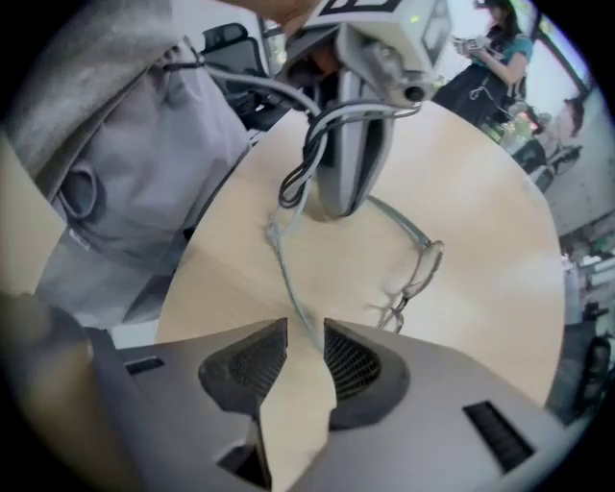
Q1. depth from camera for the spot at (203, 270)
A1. About 17 cm

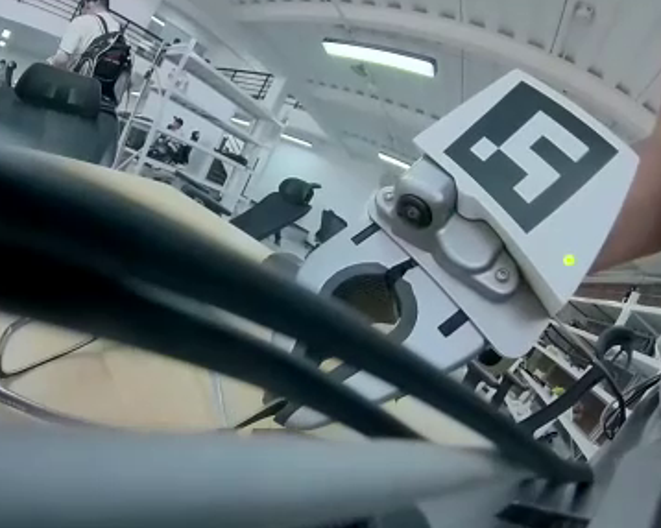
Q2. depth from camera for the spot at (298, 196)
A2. About 166 cm

